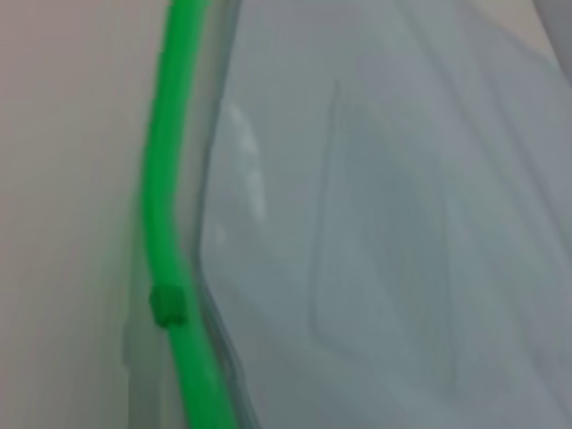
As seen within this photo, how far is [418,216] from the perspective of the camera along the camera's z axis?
0.306m

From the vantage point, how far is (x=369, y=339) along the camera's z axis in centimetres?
26.3

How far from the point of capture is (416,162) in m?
0.318

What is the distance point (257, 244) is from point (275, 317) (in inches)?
0.85

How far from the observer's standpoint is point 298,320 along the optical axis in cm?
24.6

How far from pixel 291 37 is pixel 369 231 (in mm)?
69

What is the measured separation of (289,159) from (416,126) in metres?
0.076

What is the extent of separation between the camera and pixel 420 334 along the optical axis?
0.281m

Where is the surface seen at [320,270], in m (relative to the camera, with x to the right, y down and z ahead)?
(0.010, 0.017, 0.261)

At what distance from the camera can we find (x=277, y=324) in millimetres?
241

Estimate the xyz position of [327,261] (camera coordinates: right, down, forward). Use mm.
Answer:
(13, 14, 265)

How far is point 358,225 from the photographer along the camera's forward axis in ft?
0.921

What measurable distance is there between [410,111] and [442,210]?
0.039 meters

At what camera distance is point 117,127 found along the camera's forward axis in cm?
22.7

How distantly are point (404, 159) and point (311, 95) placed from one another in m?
0.045

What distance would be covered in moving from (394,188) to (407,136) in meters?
0.027

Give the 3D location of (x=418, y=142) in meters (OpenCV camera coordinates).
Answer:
(0.048, -0.026, 0.324)

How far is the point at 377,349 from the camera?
26.4 cm
